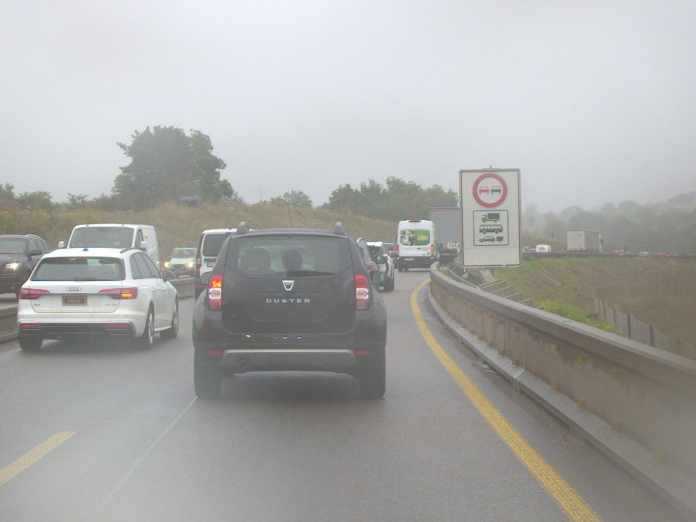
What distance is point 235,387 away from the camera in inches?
594

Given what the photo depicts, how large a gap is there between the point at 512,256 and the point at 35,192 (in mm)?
14564

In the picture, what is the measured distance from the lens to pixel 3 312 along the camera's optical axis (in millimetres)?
21845

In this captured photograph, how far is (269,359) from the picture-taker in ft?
48.9

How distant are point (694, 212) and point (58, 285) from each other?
16061mm

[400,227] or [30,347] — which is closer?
[30,347]

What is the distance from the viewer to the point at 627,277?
34.0m

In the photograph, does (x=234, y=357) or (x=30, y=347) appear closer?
(x=234, y=357)

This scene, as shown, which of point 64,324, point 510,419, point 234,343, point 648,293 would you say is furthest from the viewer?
point 648,293

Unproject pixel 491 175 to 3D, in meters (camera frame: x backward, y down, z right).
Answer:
(-34.37, -1.74, 2.95)

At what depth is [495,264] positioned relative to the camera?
113ft

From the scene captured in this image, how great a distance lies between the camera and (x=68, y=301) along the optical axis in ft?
71.9

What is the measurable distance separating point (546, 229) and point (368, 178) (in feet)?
12.4

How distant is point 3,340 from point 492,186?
14.9 m

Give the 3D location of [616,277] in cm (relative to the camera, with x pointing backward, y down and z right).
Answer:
(-3404, 32, 545)

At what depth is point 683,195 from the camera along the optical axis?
33.8 meters

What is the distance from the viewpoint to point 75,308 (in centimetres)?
2192

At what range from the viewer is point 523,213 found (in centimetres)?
3435

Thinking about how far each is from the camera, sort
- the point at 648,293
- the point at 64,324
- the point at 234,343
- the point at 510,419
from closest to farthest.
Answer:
the point at 510,419
the point at 234,343
the point at 64,324
the point at 648,293

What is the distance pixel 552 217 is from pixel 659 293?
8.70 feet

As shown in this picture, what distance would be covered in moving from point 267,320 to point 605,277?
65.9ft

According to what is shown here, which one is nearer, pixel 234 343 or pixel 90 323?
pixel 234 343

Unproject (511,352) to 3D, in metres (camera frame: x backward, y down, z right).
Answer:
(-18.38, 1.00, 1.79)
